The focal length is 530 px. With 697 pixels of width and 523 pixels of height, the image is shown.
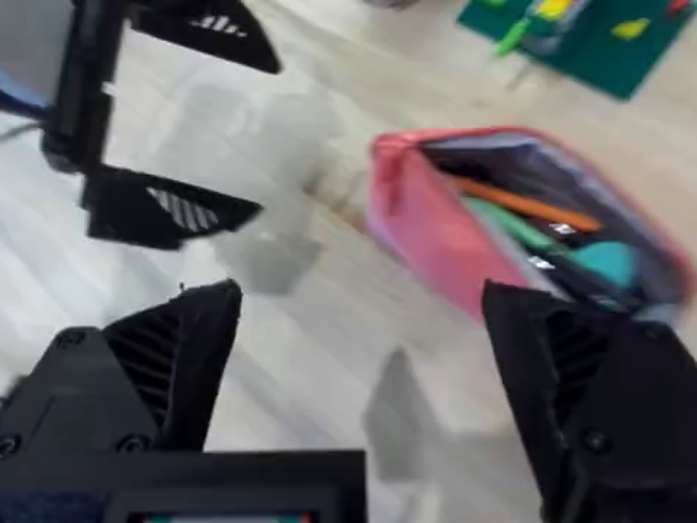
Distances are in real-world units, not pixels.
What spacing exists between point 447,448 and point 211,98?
0.38 m

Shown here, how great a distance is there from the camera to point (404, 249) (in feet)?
1.26

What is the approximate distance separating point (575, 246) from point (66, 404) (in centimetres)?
32.2

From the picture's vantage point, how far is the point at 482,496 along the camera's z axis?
1.181ft

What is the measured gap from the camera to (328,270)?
0.44 m

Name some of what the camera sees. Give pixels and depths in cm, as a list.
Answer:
- pens (539, 207): 36.2 cm

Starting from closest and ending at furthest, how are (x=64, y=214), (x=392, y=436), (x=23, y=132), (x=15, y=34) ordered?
(x=15, y=34), (x=392, y=436), (x=64, y=214), (x=23, y=132)

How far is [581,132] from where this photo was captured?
0.41 meters

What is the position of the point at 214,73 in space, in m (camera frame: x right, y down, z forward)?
(-0.133, -0.187, 0.526)

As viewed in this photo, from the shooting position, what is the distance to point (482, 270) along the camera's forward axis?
32.3 cm

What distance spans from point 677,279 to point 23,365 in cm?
54.1

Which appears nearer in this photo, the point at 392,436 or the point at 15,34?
the point at 15,34

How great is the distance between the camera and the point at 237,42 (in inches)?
13.64

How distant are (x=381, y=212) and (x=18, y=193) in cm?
41.0

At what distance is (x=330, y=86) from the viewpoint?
0.48 meters

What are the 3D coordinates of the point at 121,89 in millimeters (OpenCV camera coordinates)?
(-237, -180, 557)

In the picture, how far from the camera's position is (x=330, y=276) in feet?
1.43

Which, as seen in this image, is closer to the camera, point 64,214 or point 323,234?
point 323,234
